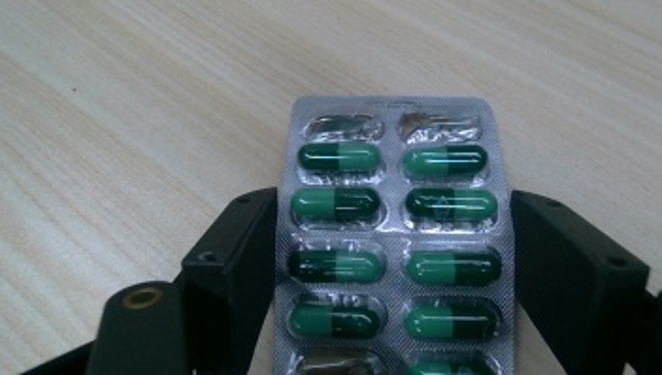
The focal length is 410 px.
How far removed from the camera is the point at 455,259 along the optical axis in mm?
81

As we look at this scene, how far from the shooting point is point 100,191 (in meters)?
0.116

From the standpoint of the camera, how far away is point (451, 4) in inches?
5.01

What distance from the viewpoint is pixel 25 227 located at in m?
0.114

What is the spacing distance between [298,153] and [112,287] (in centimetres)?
6.2

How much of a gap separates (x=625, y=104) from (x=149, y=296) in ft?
0.430

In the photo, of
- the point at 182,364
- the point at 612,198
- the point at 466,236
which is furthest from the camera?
the point at 612,198

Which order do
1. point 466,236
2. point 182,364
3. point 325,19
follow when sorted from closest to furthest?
point 182,364 < point 466,236 < point 325,19

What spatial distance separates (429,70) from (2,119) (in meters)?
0.126

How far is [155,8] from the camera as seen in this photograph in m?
0.132

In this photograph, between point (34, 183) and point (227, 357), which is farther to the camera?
point (34, 183)

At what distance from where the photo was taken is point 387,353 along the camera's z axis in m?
0.080

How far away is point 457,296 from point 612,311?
2.7 cm

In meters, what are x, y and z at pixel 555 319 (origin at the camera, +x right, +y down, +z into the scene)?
(0.040, 0.024, 0.071)

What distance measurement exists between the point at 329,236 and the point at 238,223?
19 millimetres

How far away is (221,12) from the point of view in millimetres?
130

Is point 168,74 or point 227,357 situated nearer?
point 227,357

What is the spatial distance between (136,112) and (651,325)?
130mm

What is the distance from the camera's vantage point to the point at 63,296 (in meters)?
0.108

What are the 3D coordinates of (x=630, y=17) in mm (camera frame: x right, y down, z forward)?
(94, -53, 123)

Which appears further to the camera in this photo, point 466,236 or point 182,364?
point 466,236

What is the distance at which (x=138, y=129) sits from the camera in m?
0.121

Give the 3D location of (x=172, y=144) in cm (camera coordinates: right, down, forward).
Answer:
(-4.5, -1.2, 11.9)
